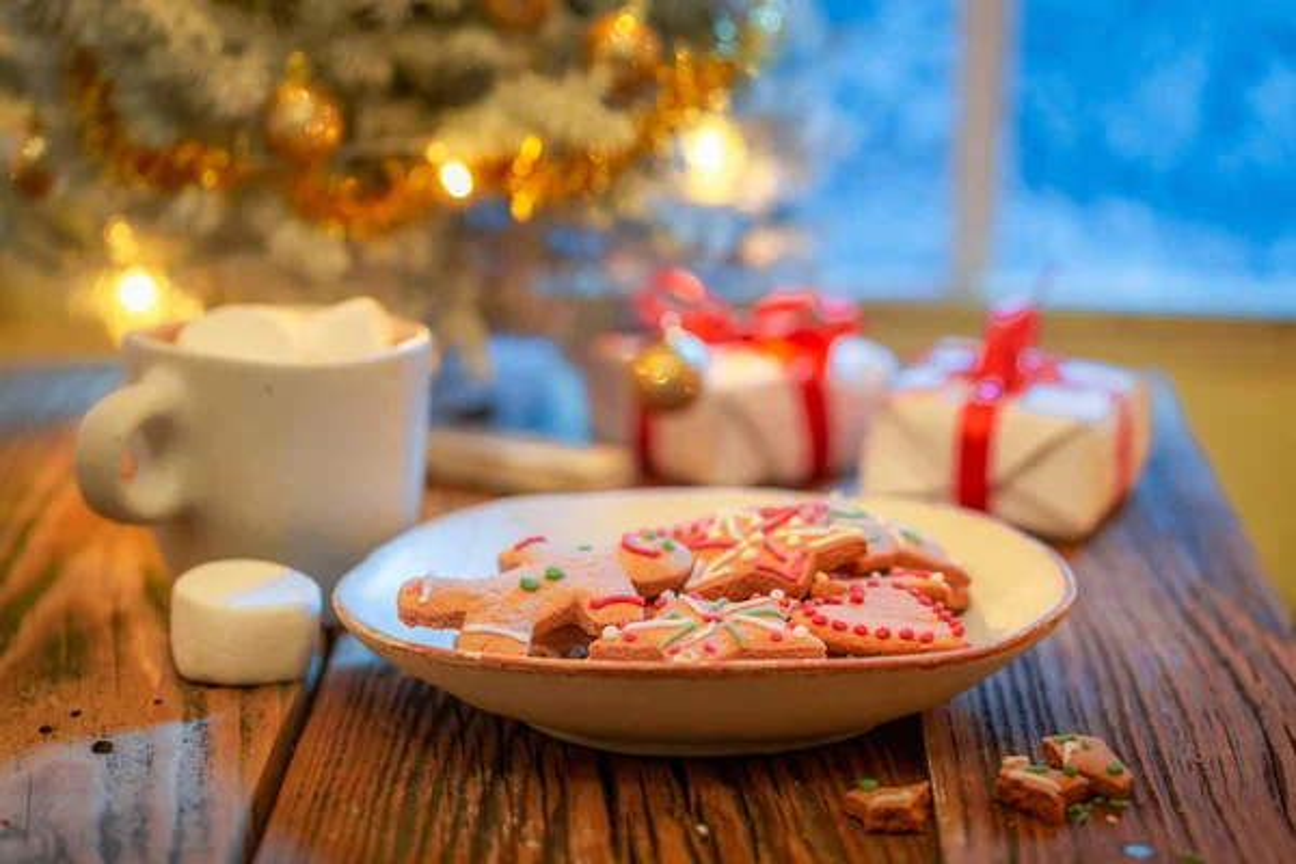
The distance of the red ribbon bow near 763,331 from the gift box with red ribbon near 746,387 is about 61 mm.
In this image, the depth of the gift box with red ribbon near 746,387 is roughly 979 mm.
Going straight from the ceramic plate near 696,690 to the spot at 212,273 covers 412 mm.
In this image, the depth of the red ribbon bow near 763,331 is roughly 1033 mm.
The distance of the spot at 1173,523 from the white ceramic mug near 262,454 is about 376 mm.
